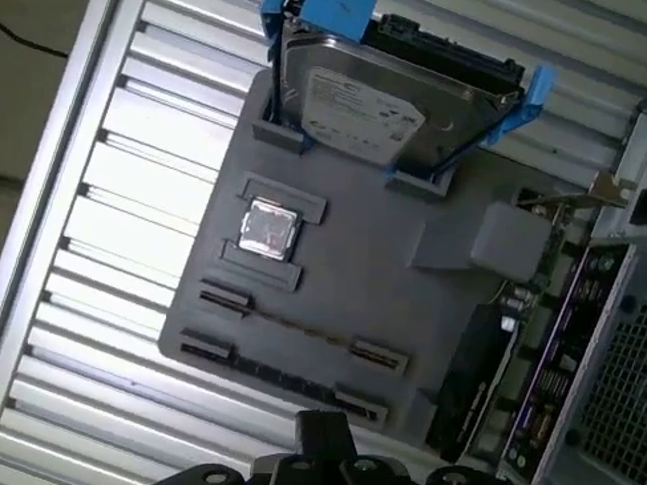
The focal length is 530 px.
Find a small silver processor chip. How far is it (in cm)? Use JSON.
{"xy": [270, 225], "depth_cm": 34.2}
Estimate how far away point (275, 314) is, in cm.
35.6
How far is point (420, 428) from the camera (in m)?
0.359
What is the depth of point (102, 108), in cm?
35.7
